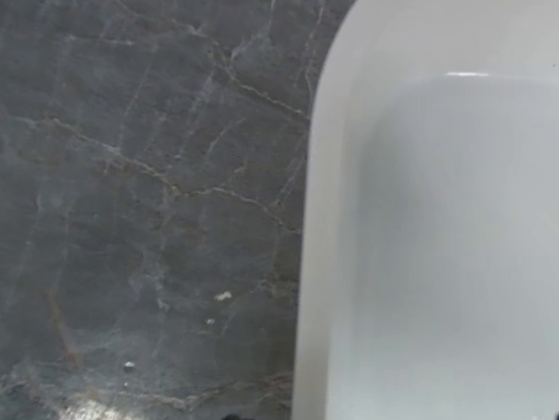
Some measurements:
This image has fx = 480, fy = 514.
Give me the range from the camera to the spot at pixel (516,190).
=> Approx. 14.9 centimetres
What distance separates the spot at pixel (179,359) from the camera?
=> Approx. 15.5 centimetres
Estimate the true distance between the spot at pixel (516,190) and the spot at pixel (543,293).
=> Approx. 3.4 centimetres
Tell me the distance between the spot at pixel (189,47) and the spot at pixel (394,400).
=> Approx. 12.1 centimetres
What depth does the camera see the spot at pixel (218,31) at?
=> Approx. 15.3 centimetres
